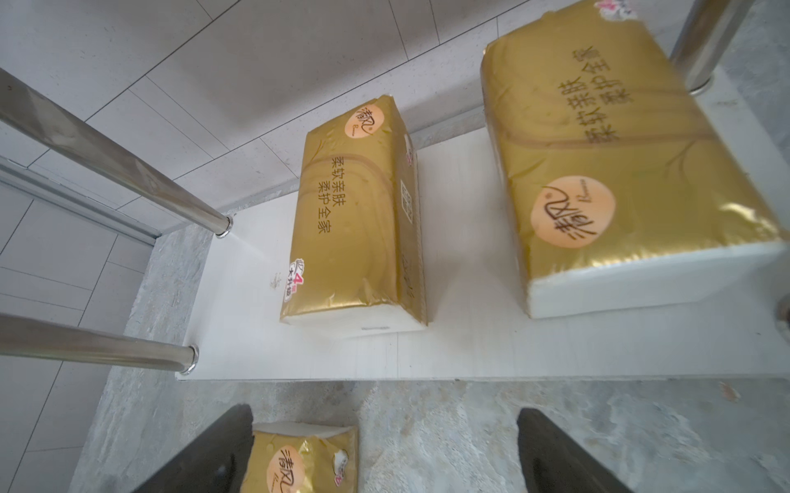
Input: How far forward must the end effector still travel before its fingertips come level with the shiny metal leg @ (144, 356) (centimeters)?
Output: About 13.9 centimeters
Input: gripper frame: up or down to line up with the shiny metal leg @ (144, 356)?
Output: Down
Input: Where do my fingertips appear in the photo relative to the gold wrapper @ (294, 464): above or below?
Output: Above
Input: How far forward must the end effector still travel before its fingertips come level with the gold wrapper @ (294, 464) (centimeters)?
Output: About 5.7 centimeters
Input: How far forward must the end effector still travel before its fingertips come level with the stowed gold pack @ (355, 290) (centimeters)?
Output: About 7.5 centimeters
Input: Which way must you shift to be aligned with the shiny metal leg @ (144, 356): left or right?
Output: Left
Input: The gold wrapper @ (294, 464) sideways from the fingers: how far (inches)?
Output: Left 2.6 inches
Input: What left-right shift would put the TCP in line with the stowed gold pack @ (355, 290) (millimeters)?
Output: Left 17 millimeters
